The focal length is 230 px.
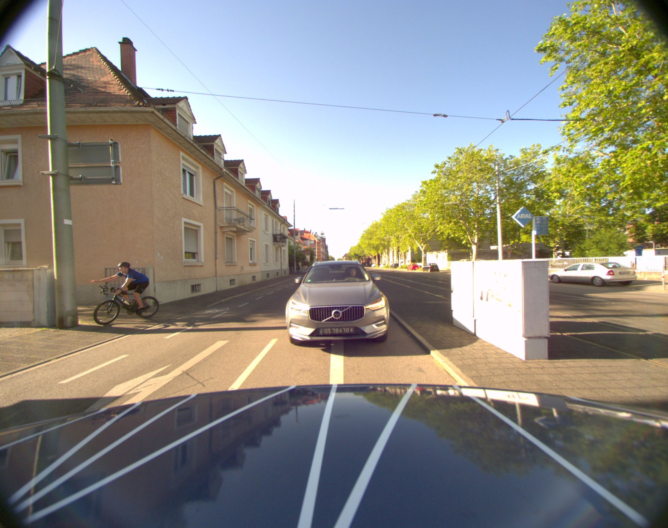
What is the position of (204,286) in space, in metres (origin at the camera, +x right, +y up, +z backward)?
(-7.09, -1.05, -12.71)

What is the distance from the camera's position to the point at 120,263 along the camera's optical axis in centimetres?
926

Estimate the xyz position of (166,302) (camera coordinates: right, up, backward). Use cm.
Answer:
(-710, -150, -984)

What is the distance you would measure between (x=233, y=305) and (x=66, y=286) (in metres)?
5.28

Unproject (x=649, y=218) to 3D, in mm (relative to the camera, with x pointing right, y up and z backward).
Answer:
(49204, 7510, -36714)

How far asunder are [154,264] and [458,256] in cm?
4569

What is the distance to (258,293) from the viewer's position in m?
14.6

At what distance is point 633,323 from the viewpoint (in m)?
5.47

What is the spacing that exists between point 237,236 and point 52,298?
11301mm

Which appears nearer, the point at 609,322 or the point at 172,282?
the point at 609,322

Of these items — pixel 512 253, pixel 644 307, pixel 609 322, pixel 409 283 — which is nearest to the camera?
pixel 609 322

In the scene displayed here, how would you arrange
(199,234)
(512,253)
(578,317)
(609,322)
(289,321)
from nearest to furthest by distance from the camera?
(289,321) → (609,322) → (578,317) → (199,234) → (512,253)

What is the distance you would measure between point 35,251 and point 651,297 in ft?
83.1

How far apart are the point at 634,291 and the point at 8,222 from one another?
1131 inches

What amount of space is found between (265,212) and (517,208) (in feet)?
97.8

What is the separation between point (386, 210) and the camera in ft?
196

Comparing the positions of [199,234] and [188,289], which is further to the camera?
[199,234]

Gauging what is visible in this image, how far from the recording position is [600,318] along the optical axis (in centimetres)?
590

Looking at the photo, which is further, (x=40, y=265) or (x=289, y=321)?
(x=40, y=265)

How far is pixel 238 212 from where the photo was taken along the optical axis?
681 inches

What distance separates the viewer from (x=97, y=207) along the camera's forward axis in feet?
30.2

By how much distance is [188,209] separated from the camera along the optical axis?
450 inches

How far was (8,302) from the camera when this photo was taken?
5.80m
